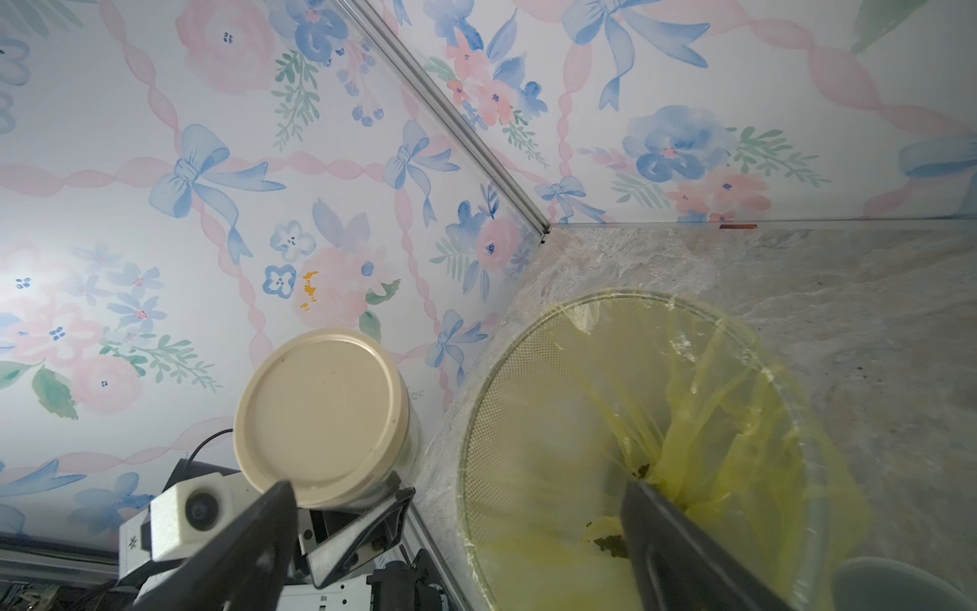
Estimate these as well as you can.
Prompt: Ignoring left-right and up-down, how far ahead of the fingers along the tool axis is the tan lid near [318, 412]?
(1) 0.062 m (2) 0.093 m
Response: 1

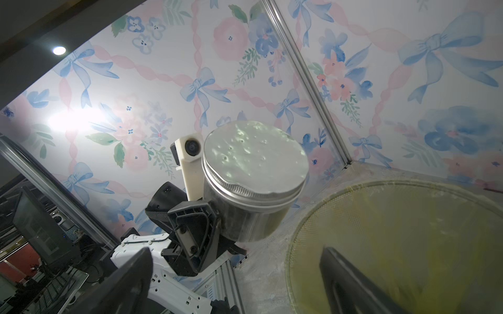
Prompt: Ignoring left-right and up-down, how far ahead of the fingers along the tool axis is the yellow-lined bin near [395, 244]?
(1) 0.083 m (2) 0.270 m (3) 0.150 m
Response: 3

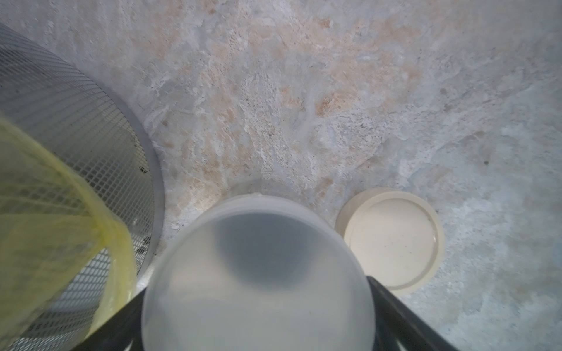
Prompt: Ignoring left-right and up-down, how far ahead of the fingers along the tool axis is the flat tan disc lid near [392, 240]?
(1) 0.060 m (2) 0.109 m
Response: 1

